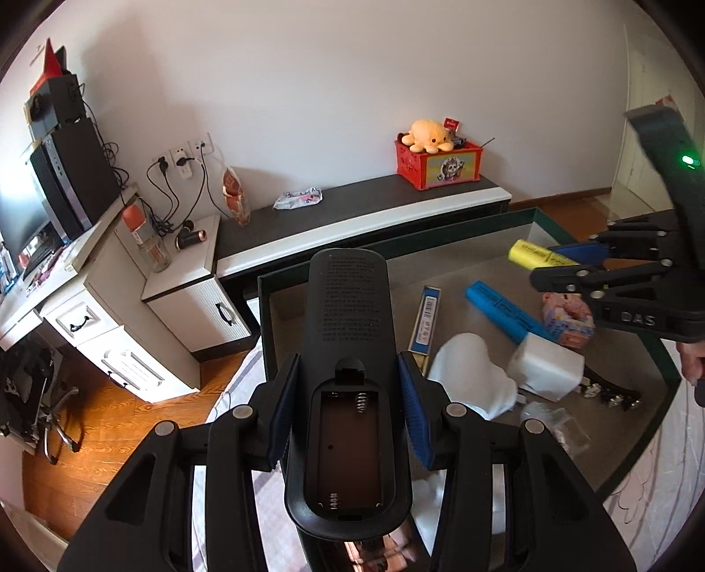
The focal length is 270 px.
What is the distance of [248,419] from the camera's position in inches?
2.84

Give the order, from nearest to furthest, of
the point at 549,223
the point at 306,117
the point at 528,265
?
the point at 528,265 → the point at 549,223 → the point at 306,117

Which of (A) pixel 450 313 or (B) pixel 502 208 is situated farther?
(B) pixel 502 208

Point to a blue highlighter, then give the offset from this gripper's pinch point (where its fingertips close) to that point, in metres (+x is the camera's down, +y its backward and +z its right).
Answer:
(502, 310), offset (-0.018, -0.064, 0.127)

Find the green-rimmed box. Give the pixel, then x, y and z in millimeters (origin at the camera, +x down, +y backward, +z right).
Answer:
(441,229), at (-50, -212, 79)

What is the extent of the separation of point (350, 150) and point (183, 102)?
71.5 cm

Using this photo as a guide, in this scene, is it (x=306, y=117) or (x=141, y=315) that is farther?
(x=306, y=117)

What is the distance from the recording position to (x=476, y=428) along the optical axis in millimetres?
66

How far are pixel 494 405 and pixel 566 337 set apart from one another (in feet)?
0.338

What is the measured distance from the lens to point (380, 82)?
849mm

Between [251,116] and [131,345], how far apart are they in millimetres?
907

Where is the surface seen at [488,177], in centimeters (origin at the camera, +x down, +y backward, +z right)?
(-64.6, -131.1, 81.8)

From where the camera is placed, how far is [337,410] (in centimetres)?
9.4

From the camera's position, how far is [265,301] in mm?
187

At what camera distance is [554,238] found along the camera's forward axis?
21.0 centimetres

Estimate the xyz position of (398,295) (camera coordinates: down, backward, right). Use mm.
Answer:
(5, -237, 46)

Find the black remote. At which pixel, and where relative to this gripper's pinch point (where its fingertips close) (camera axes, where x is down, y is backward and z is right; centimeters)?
(348, 335), offset (-1.5, 1.3, 0.1)

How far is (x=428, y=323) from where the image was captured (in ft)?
0.625

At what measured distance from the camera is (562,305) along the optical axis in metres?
0.176

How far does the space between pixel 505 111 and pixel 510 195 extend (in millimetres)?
585
